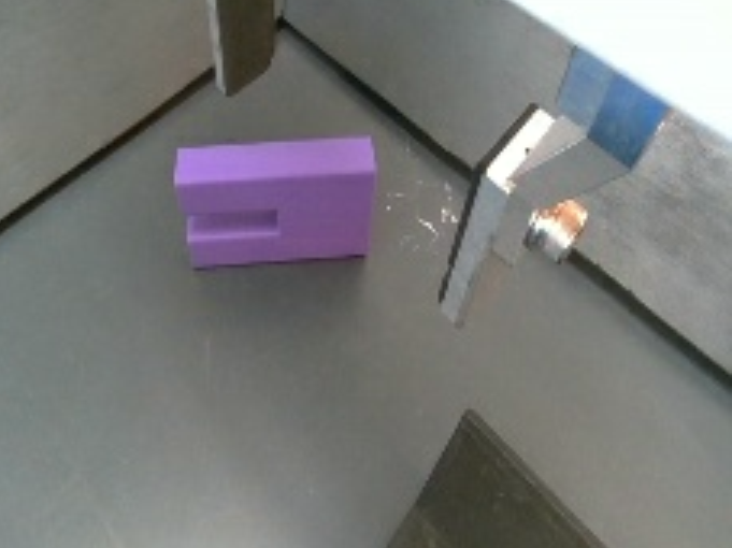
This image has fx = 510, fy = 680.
the purple block seen at column 278, row 201 longest visible dimension = 0.097 meters.
depth reading for the purple block seen at column 278, row 201 = 0.256 meters.
